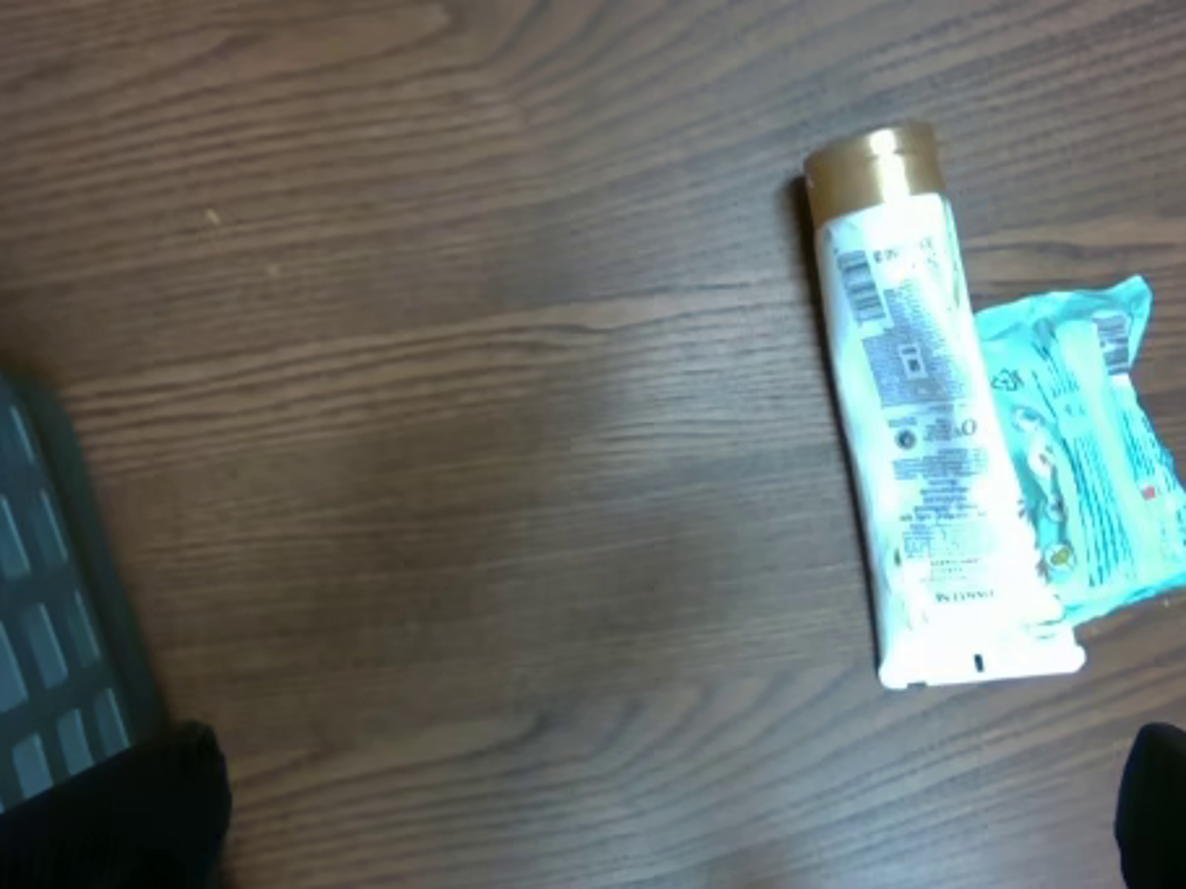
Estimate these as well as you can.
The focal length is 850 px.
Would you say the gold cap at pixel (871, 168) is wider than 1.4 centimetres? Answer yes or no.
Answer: Yes
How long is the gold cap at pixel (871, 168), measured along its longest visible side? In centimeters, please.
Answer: Approx. 4.6 centimetres
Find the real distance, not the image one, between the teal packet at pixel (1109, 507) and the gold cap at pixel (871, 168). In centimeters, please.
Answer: Approx. 15.5 centimetres
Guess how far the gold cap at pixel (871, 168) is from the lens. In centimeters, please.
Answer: Approx. 29.4 centimetres
